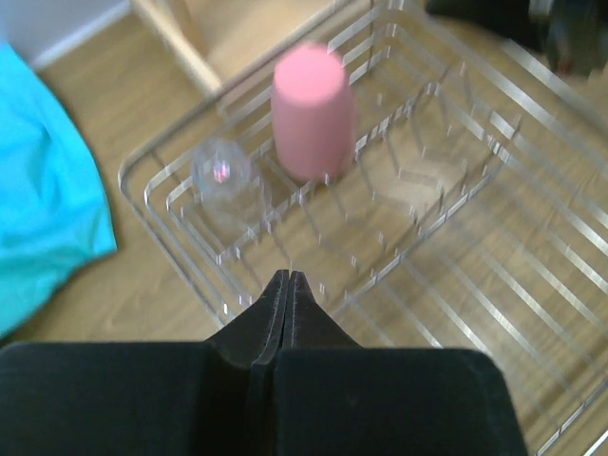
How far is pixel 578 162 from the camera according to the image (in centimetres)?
38.5

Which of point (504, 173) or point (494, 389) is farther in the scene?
point (504, 173)

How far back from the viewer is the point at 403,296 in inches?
14.19

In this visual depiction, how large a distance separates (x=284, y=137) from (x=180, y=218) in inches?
6.06

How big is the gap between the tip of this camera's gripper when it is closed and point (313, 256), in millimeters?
225

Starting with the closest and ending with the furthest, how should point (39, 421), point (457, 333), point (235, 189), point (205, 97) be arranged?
point (39, 421), point (235, 189), point (457, 333), point (205, 97)

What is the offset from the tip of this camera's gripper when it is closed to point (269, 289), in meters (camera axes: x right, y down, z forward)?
(-0.006, 0.000, -0.028)

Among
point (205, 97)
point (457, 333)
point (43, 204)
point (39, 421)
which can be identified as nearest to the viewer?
point (39, 421)

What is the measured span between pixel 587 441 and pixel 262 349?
39.2 centimetres

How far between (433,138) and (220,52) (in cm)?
26.1

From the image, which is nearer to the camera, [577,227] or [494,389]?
[494,389]

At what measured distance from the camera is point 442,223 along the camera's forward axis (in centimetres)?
37.6

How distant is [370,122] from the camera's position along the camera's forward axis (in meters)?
0.41

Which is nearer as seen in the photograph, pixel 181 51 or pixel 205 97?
pixel 181 51

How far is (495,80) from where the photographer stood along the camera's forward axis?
0.41 metres

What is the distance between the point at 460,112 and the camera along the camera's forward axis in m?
0.40

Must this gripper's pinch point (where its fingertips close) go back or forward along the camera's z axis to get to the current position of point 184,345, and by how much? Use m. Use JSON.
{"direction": "back", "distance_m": 0.115}

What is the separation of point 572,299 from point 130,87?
52.1cm

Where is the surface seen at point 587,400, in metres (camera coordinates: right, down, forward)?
(0.252, 0.150, 0.330)

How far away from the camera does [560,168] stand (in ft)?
1.26

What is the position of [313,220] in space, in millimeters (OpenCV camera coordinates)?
(8, -12, 382)

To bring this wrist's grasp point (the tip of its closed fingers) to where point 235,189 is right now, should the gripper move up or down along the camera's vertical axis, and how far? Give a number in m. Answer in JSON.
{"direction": "up", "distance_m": 0.053}

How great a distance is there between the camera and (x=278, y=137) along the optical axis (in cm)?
32.0

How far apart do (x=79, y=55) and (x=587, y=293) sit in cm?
61.5

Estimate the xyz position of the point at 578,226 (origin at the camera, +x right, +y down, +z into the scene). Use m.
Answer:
(0.272, -0.006, 0.369)

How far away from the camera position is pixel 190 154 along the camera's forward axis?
0.41 metres

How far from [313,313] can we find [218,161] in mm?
225
